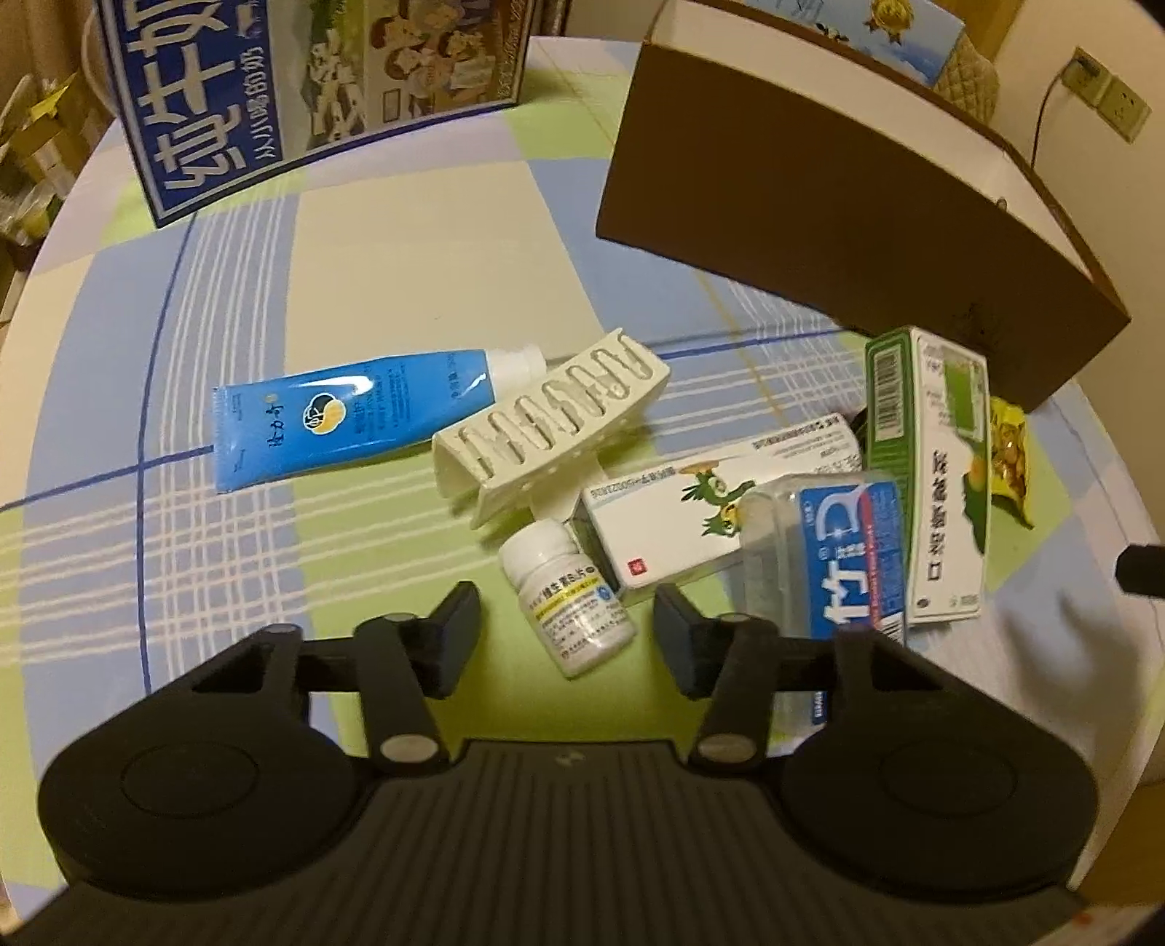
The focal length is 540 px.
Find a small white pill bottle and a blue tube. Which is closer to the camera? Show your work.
Small white pill bottle: pixel (572, 605), depth ≈ 16.1 cm
Blue tube: pixel (277, 428), depth ≈ 19.6 cm
Comparison: 16.1 < 19.6
Closer: small white pill bottle
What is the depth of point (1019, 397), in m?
0.286
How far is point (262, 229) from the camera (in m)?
0.253
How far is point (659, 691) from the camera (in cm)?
17.6
